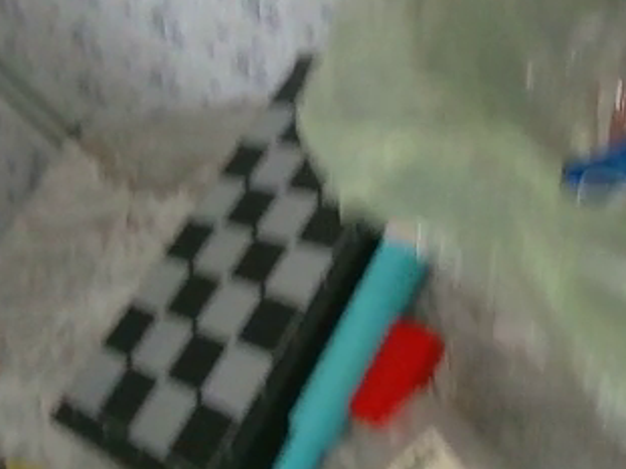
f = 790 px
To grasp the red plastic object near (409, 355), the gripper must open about 0.033 m.
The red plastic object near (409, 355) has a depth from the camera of 0.475 m.
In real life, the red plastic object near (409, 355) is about 0.066 m long.
